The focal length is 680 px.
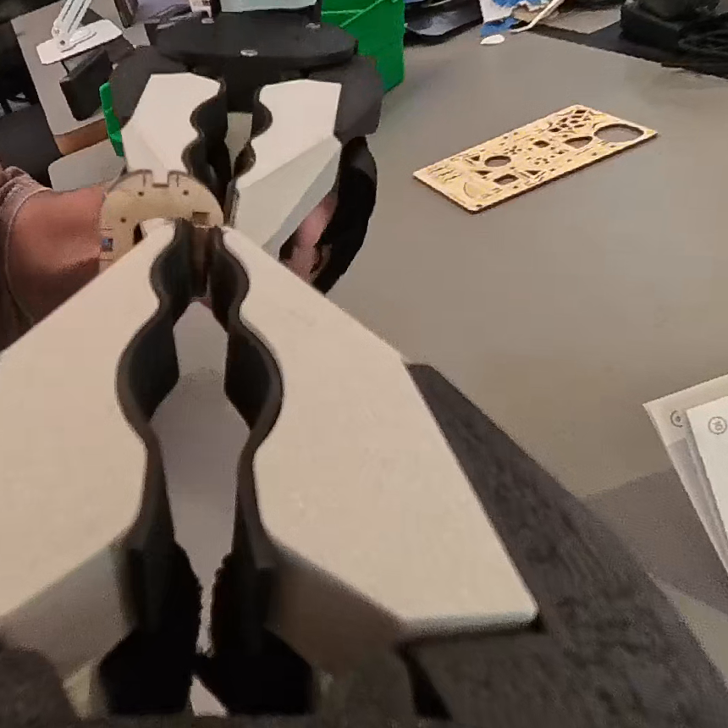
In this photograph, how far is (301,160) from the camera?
0.590ft

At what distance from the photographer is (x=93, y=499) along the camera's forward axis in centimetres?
7.2

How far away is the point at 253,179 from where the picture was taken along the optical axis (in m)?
0.166

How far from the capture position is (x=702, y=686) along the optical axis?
7.0 cm

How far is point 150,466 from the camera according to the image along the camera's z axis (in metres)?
0.077

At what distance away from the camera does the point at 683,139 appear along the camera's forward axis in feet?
1.936

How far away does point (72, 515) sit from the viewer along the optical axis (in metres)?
0.070

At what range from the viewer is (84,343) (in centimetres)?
9.3
